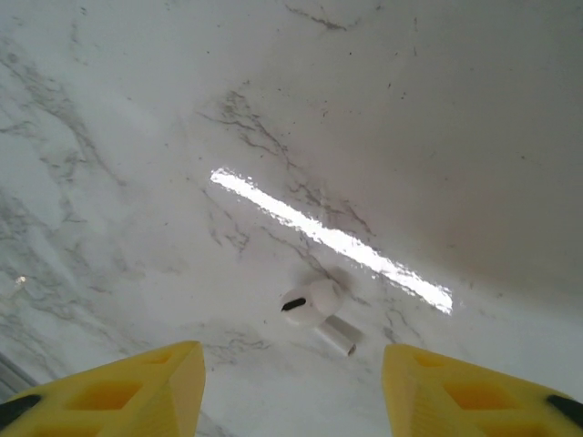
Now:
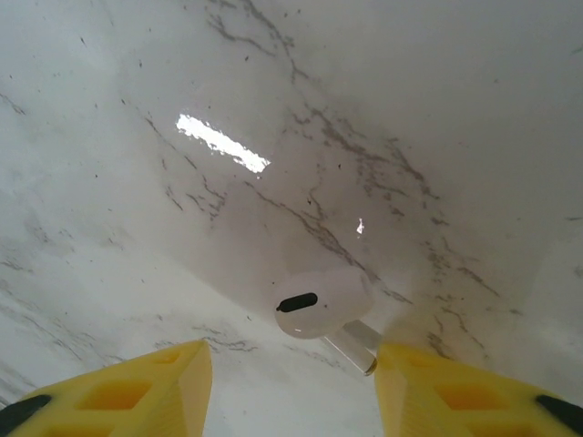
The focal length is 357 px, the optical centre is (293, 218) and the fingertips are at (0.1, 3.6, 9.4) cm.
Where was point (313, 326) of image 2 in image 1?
[305, 320]
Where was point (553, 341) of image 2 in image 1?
[459, 328]
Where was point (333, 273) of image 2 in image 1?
[316, 283]
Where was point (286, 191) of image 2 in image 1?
[287, 232]
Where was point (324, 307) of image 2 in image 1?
[310, 305]
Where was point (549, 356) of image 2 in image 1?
[460, 339]
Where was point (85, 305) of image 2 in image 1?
[147, 318]
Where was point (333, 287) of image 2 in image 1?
[315, 292]
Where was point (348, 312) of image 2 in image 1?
[326, 309]
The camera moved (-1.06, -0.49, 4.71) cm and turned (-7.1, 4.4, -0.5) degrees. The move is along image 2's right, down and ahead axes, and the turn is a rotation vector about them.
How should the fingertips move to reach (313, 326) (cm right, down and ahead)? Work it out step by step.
In image 1: (305, 320)
Lens distortion: small
Without the rotation = (305, 320) rotated by (7.1, -4.4, 0.5) degrees = (277, 274)
Disparity in y = 274 − 326 = -52 px
Pixels from centre = 274 − 218 = 56 px
Depth = (focal length × move down − pixels from centre × move ahead) ÷ disparity = (357 × (-0.49) − 56 × 4.71) ÷ (-52) = (-174.93 − 263.76) ÷ (-52) = -438.69 ÷ (-52) = 8.4 cm
Right of the camera = (x − centre x) × depth ÷ focal length = (313 − 293) × 8.4 ÷ 357 = 0.5 cm
Down from the camera = (y − centre y) × depth ÷ focal length = (326 − 218) × 8.4 ÷ 357 = 2.5 cm
From the fingertips = (right, down, depth) − fingertips = (0.5, 2.5, 8.4) − (0.1, 3.6, 9.4) = (0.4, -1.1, -1.0) cm
Between the fingers? maybe
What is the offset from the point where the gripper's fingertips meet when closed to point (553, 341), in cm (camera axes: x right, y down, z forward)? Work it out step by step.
In image 1: (459, 328)
Lens distortion: small
Without the rotation = (459, 328) rotated by (7.1, -4.4, 0.5) degrees = (422, 280)
Disparity in x = 422 − 553 = -131 px
Pixels from centre = 422 − 293 = 129 px
Depth = (focal length × move right − pixels from centre × move ahead) ÷ disparity = (357 × (-1.06) − 129 × 4.71) ÷ (-131) = (-378.42 − 607.59) ÷ (-131) = -986.01 ÷ (-131) = 7.5 cm
Right of the camera = (x − centre x) × depth ÷ focal length = (553 − 293) × 7.5 ÷ 357 = 5.5 cm
Down from the camera = (y − centre y) × depth ÷ focal length = (341 − 218) × 7.5 ÷ 357 = 2.6 cm
From the fingertips = (right, down, depth) − fingertips = (5.5, 2.6, 7.5) − (0.1, 3.6, 9.4) = (5.4, -1.0, -1.9) cm
Between the fingers? no
